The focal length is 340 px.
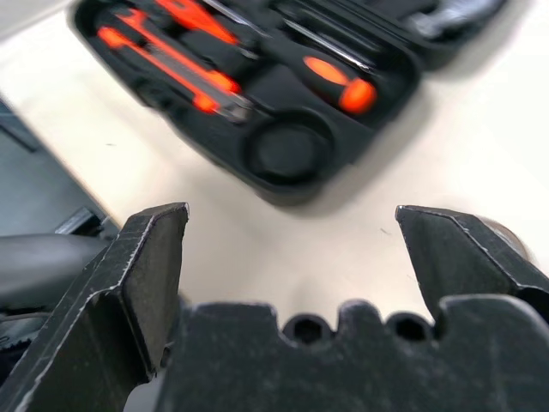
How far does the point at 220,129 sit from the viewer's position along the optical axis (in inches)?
8.23

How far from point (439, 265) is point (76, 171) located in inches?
9.06

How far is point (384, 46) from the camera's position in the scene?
227mm

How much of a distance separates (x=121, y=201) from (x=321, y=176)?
0.13 meters

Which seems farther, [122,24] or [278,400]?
[122,24]

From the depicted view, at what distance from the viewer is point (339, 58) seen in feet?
0.79

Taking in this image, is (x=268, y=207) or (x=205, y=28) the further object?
(x=205, y=28)

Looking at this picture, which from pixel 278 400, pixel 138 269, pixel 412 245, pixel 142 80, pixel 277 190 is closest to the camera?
pixel 278 400

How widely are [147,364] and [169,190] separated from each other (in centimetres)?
16.3

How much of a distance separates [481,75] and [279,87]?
0.462ft

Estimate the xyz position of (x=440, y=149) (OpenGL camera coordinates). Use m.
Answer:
(0.107, 0.035, -0.214)

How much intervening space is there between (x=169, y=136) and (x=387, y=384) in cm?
22.2

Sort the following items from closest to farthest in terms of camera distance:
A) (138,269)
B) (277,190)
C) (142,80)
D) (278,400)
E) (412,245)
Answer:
(278,400)
(138,269)
(412,245)
(277,190)
(142,80)

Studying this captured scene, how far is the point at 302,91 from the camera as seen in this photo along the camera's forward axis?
0.22 meters

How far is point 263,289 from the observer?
7.41 inches

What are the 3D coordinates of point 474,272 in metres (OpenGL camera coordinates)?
(0.041, -0.013, -0.067)

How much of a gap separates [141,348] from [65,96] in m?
0.26

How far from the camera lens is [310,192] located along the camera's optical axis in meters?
0.18

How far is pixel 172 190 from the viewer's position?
218 millimetres

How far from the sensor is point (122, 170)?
0.23 m

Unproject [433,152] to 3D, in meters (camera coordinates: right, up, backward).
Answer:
(0.102, 0.033, -0.213)

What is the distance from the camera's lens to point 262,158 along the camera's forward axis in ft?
0.66
